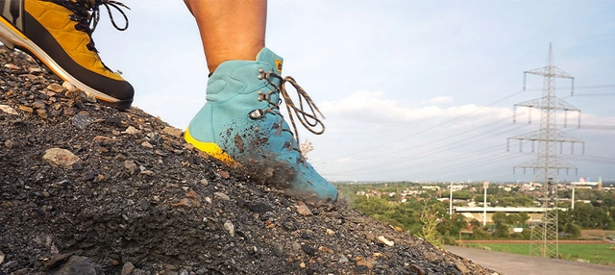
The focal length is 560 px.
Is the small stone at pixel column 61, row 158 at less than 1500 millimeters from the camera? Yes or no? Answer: Yes.
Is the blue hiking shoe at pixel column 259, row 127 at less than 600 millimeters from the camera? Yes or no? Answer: No.
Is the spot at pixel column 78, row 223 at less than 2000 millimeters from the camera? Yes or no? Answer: Yes.
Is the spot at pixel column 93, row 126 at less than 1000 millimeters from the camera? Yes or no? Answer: Yes.
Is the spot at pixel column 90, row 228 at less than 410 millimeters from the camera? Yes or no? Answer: No.
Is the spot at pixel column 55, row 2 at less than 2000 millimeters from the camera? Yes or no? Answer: Yes.
